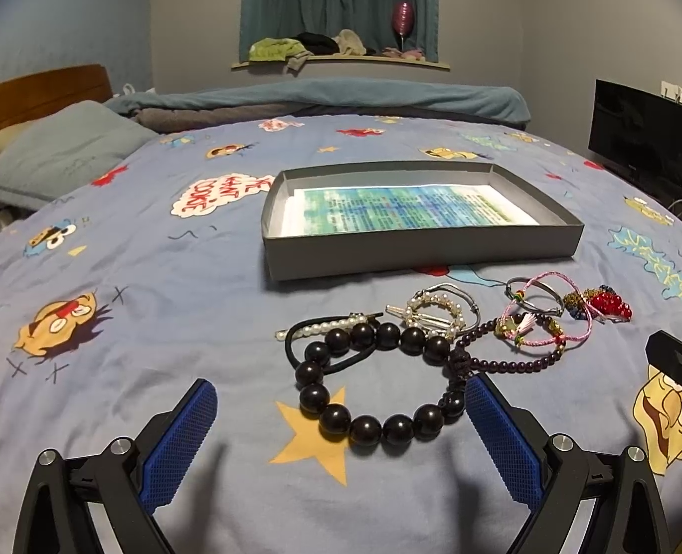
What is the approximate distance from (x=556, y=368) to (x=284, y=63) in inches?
93.18

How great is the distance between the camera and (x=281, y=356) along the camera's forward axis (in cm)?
16.7

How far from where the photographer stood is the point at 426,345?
0.162m

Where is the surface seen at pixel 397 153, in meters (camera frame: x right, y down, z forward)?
(0.105, -0.233, 0.540)

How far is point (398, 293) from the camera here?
0.209 m

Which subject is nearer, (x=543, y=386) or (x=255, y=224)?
(x=543, y=386)

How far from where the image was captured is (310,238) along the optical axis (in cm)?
20.5

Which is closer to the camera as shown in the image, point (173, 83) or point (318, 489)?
point (318, 489)

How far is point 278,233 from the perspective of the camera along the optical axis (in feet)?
0.922

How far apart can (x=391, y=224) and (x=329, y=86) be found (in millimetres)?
1006

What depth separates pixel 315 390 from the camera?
0.137m

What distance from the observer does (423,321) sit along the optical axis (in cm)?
18.6

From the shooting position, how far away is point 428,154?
54.6 centimetres

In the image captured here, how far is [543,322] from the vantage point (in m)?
0.170

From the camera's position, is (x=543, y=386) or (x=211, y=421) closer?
(x=211, y=421)

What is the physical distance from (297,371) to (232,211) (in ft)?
0.831

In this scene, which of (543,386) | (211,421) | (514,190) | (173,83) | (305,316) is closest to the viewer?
(211,421)

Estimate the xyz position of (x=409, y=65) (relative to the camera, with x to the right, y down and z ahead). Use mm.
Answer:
(509, -1594, 1868)

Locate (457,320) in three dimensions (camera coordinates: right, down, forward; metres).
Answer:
(0.072, 0.026, 0.178)

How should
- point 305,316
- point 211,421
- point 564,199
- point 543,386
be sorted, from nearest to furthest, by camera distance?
point 211,421 < point 543,386 < point 305,316 < point 564,199

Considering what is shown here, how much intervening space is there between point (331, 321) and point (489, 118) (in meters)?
1.242

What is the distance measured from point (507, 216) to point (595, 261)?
0.115 m

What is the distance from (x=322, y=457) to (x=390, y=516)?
1.60 inches
